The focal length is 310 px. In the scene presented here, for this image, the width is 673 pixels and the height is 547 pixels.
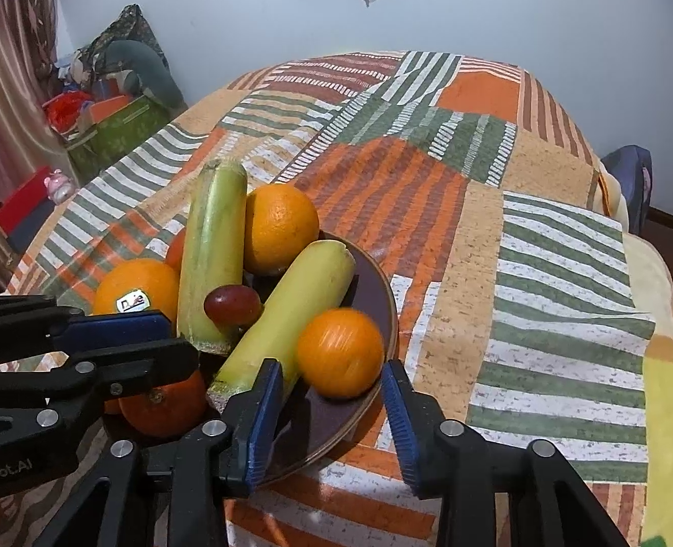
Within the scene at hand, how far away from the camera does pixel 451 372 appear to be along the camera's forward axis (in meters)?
0.15

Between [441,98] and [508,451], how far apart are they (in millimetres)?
439

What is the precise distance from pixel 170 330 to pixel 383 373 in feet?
0.32

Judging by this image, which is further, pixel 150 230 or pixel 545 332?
pixel 150 230

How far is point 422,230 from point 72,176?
6.014ft

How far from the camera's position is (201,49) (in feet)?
3.56

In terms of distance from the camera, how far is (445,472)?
60mm

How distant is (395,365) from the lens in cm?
10.8

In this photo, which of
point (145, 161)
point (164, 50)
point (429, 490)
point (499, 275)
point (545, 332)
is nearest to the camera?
point (429, 490)

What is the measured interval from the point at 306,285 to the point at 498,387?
0.378 ft

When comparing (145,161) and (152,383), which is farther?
(145,161)

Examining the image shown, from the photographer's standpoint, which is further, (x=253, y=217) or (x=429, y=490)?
(x=253, y=217)

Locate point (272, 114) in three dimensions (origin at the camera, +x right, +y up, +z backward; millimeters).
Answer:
(-90, 230, -408)

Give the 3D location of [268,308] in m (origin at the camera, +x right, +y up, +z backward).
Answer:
(-0.033, -0.017, -0.153)

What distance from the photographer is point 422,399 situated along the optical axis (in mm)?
89

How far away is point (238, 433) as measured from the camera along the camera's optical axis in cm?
7.3

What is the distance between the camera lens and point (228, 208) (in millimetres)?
165

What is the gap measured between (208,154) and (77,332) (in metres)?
0.35

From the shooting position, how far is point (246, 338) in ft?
0.46

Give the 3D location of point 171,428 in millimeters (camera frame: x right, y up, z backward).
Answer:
(-75, -69, -116)

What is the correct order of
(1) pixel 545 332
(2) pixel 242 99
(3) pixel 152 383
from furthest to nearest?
(2) pixel 242 99 > (1) pixel 545 332 > (3) pixel 152 383

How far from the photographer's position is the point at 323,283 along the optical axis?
16.0 cm

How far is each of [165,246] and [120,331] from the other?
153mm
